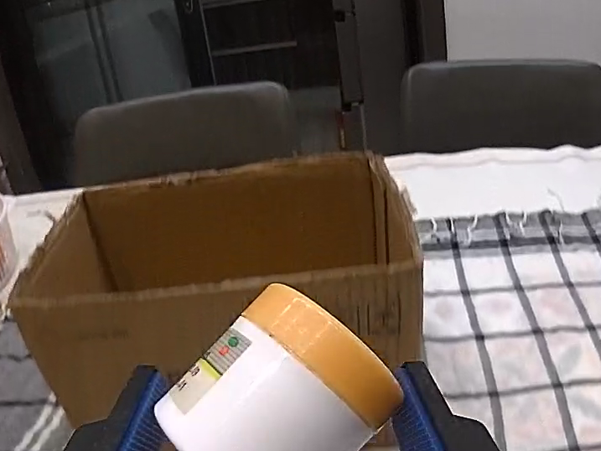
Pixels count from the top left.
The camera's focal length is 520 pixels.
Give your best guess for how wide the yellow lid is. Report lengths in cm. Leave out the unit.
1.0
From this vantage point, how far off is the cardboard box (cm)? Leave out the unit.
40.9
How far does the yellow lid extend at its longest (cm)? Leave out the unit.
3.5
